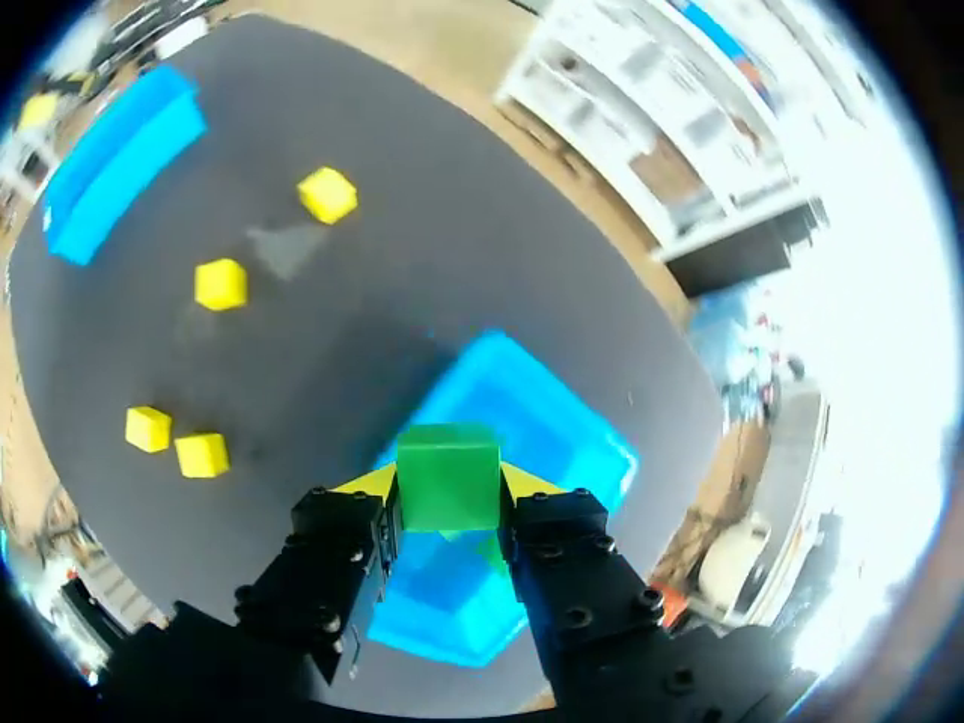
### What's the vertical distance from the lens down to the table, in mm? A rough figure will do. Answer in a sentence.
The camera is at 248 mm.

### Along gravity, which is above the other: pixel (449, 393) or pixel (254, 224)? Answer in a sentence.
It's pixel (449, 393).

